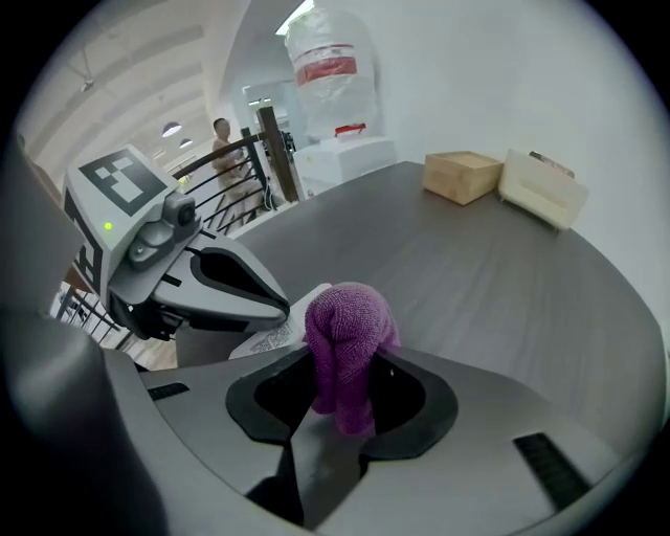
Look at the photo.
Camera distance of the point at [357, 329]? about 8.5 cm
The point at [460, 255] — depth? about 19.0 cm
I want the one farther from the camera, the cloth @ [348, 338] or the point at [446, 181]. the point at [446, 181]
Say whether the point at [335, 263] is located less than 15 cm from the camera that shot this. no
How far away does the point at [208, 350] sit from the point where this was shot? about 15.1 cm
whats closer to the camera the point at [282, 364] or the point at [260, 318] the point at [282, 364]
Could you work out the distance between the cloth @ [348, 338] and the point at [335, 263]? about 14.0 cm
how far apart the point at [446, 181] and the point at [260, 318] about 39.3 cm
